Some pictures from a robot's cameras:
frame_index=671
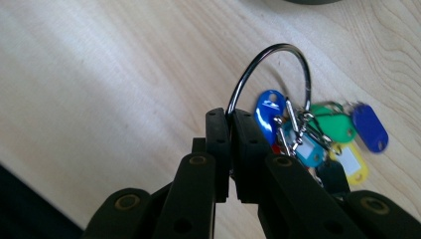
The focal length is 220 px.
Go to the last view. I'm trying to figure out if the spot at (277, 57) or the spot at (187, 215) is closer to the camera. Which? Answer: The spot at (187, 215)
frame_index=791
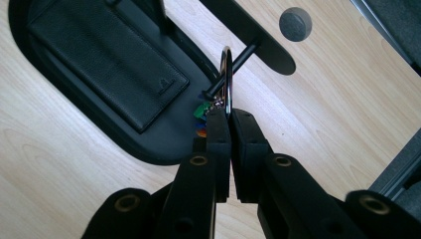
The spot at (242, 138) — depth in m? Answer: 0.082 meters
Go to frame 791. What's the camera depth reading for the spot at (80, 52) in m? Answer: 0.278 meters
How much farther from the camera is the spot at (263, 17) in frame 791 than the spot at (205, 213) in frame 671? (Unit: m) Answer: 0.254 meters
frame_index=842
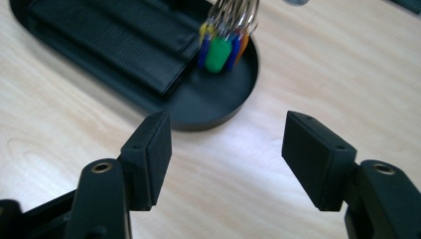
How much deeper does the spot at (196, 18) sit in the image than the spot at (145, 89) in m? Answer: 0.050 meters
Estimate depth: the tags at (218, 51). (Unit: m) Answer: 0.233 meters
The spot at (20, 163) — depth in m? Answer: 0.200 meters
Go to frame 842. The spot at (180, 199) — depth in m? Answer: 0.206 meters
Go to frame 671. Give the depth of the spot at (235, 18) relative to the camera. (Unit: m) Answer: 0.154 meters
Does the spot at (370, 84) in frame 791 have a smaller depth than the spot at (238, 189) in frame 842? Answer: No
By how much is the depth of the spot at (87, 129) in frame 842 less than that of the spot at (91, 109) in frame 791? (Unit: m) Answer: 0.065 meters
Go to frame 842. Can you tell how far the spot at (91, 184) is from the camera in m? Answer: 0.061 meters
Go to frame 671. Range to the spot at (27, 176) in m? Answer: 0.174 meters
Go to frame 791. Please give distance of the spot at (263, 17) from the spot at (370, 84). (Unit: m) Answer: 0.192 meters
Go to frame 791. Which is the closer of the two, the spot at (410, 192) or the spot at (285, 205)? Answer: The spot at (285, 205)
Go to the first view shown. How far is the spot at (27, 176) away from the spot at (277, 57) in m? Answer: 0.220 meters
